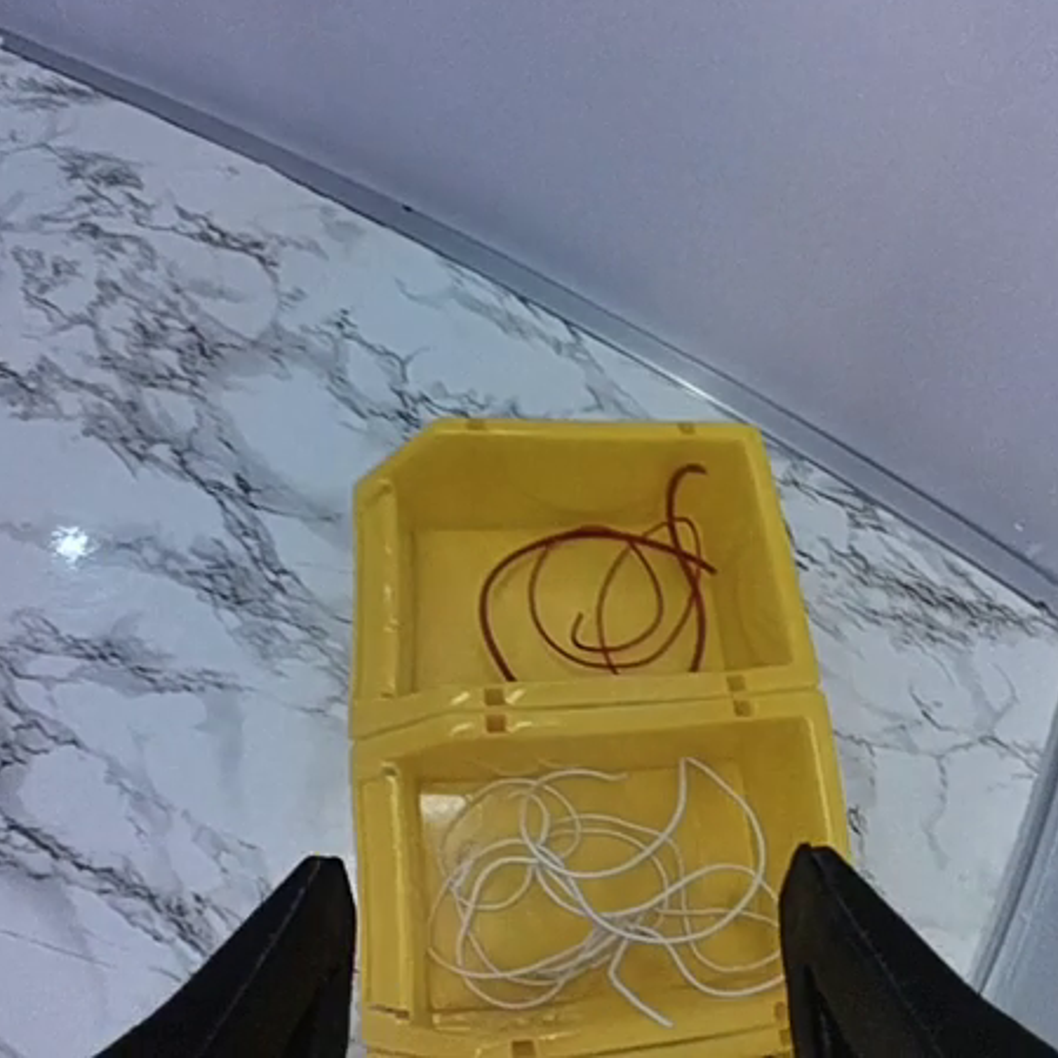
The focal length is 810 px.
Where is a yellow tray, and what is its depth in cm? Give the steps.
Location: (476, 487)
Edge pixels: (358, 584), (786, 537)
Apparent span = √((786 - 358)² + (584 - 537)²) = 431 px
Real span ≈ 17.7 cm
Distance = focal length × real span / apparent span = 810 × 17.7 / 431 = 33.3 cm
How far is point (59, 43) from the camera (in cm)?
58.8
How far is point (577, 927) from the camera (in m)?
0.30
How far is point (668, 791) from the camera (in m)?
0.34
